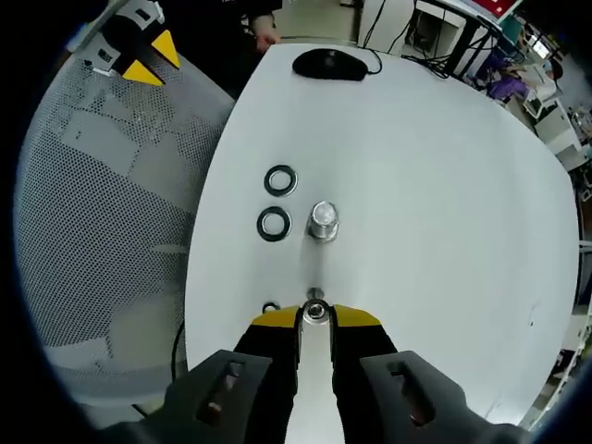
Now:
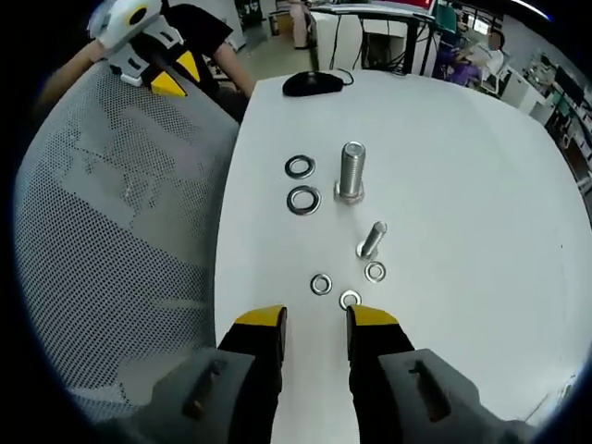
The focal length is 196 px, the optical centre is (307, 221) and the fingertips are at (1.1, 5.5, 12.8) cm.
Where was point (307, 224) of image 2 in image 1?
[272, 254]
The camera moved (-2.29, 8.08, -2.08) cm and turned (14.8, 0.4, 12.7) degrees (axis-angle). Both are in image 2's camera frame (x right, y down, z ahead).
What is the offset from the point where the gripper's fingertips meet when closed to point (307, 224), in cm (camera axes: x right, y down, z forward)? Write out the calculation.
In image 1: (272, 254)
Lens distortion: small
Without the rotation = (272, 254) rotated by (-14.8, -0.4, -12.7) degrees = (282, 317)
Disparity in y = 317 - 224 = 93 px
Pixels from centre = 317 - 221 = 96 px
Depth = (focal length * move down - pixels from centre * move ahead) / disparity = (196 * 8.08 - 96 * (-2.08)) / 93 = (1583.68 - (-199.68)) / 93 = 1783.36 / 93 = 19.2 cm
Right of the camera = (x - centre x) * depth / focal length = (307 - 307) * 19.2 / 196 = 0.0 cm
Down from the camera = (y - centre y) * depth / focal length = (224 - 221) * 19.2 / 196 = 0.3 cm
From the fingertips = (right, down, depth) - fingertips = (0.0, 0.3, 19.2) - (1.1, 5.5, 12.8) = (-1.1, -5.2, 6.4) cm
Is that point where the fingertips would close? no
